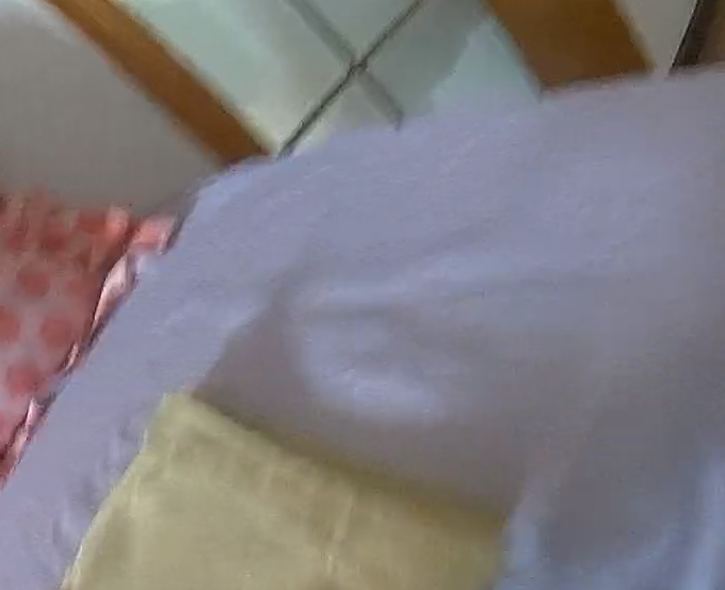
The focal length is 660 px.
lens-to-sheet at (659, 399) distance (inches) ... 6
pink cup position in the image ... Not in the image
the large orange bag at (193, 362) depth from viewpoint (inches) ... No large orange bag in view
